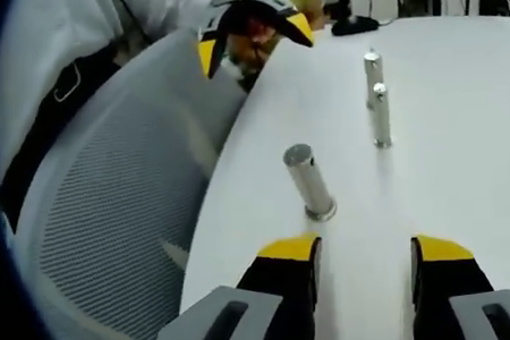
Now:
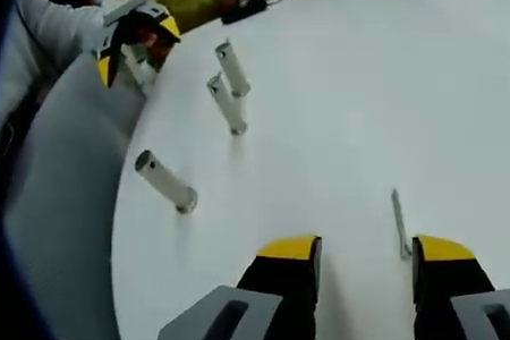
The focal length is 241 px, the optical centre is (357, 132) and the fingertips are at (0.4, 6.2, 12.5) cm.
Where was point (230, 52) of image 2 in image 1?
[379, 64]
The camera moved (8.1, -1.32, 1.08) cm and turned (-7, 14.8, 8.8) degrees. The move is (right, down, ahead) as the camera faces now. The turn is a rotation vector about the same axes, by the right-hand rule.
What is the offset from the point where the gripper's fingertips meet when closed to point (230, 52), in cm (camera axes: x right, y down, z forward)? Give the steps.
In image 1: (379, 64)
Lens distortion: too large to triangulate
Depth by eye ~ 21.9 cm
Right of the camera ~ -13.5 cm
Down from the camera ~ -8.4 cm
From the fingertips = (right, down, depth) - fingertips = (-13.5, -8.4, 21.9) - (0.4, 6.2, 12.5) = (-13.9, -14.6, 9.4) cm
Between the fingers? no
